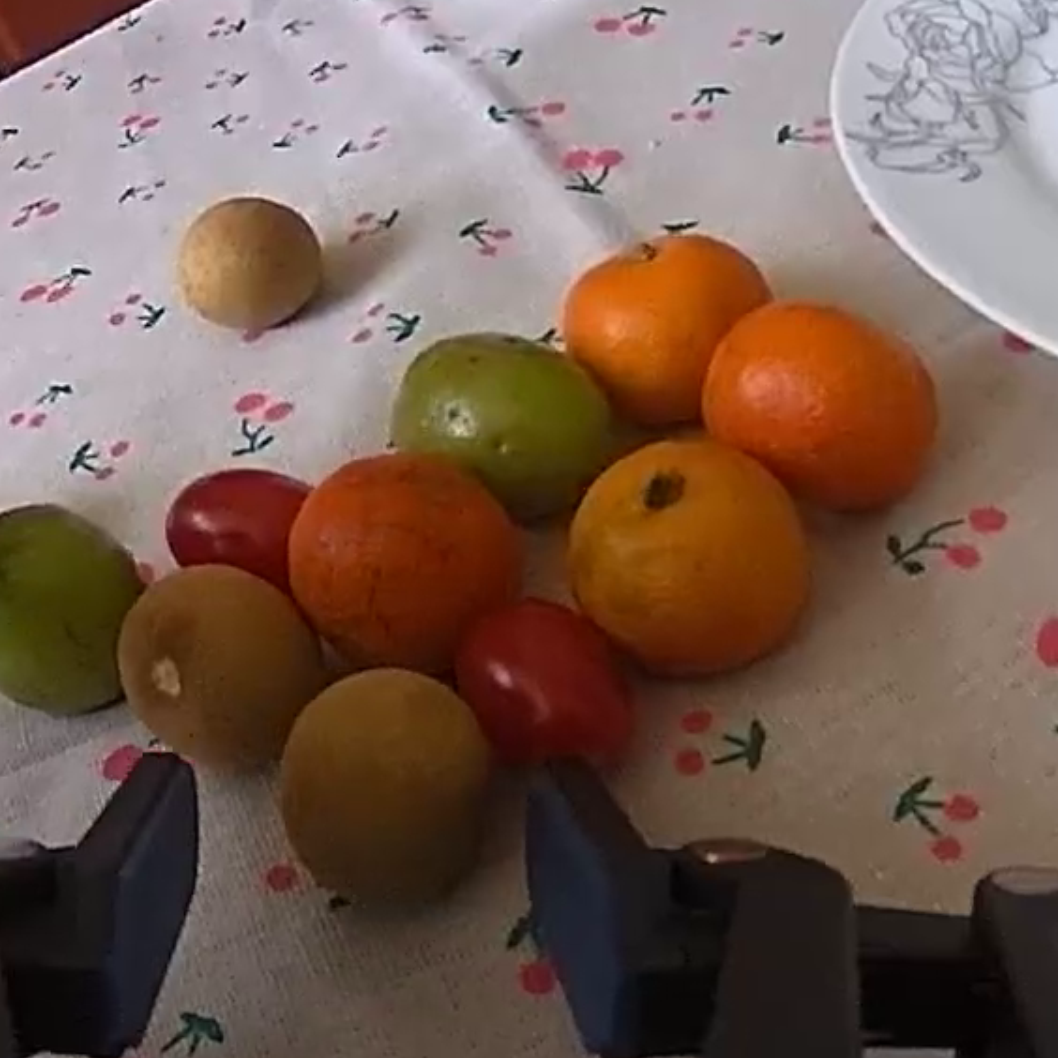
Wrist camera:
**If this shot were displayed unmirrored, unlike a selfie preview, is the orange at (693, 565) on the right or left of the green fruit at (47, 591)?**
Right

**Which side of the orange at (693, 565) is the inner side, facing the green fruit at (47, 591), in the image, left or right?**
Left

